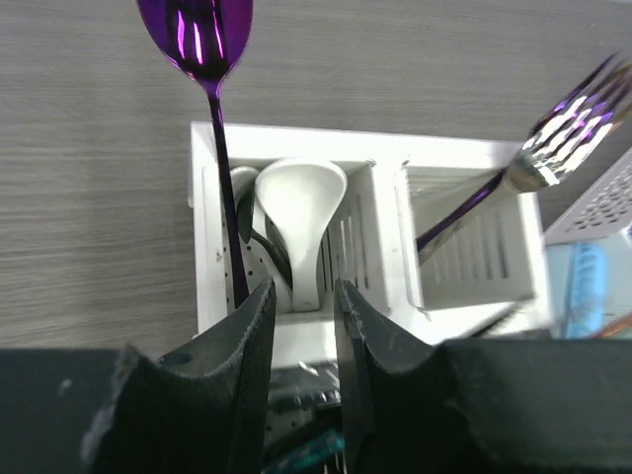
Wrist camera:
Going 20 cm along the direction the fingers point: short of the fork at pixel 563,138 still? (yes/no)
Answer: No
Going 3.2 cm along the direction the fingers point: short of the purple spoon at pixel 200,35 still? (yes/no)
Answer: Yes
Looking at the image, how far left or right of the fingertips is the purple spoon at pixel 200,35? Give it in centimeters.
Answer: Left: 3.6 cm
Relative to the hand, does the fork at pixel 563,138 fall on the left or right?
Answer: Right
